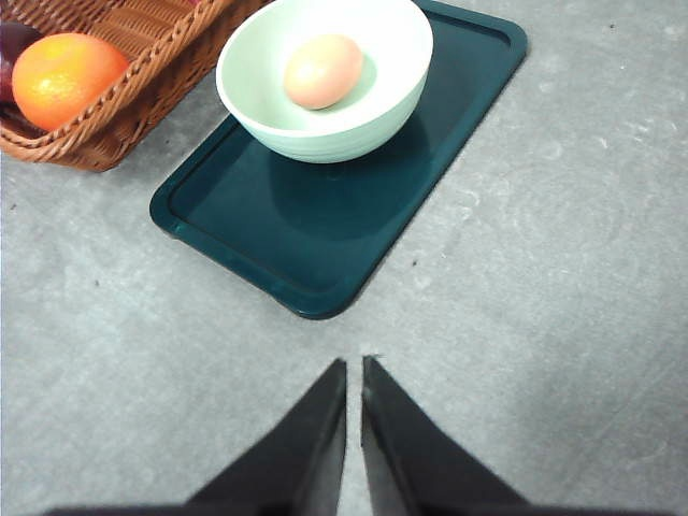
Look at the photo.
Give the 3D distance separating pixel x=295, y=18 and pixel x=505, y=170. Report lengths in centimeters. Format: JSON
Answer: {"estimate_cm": 17.3}
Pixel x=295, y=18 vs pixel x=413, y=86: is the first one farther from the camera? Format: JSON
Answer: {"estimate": true}
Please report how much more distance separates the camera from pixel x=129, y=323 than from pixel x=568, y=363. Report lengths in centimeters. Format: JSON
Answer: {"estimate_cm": 4.9}
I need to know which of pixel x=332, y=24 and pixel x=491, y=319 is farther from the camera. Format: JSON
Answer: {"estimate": "pixel x=332, y=24"}
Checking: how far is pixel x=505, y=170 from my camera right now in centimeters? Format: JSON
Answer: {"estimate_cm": 31.1}
